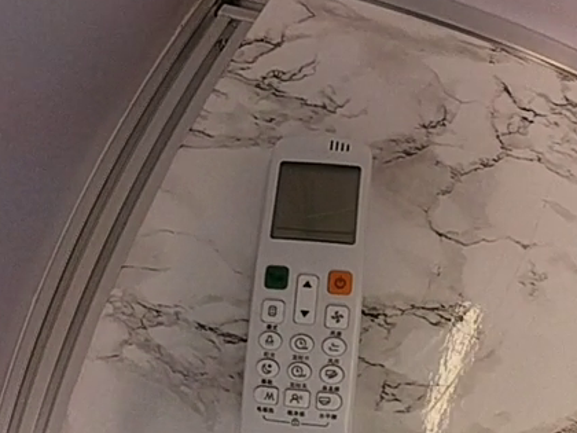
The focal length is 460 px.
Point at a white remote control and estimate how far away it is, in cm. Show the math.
Location: (305, 309)
Endpoints: (253, 296), (361, 306)
Size in pixels = √((361 - 253)² + (306 - 296)²) = 108 px
Real size ≈ 4.5 cm
Distance = focal length · real size / size in pixels = 460 · 4.5 / 108 = 19.2 cm
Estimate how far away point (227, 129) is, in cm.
23.2
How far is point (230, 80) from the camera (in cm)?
24.1
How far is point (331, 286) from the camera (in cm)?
19.0
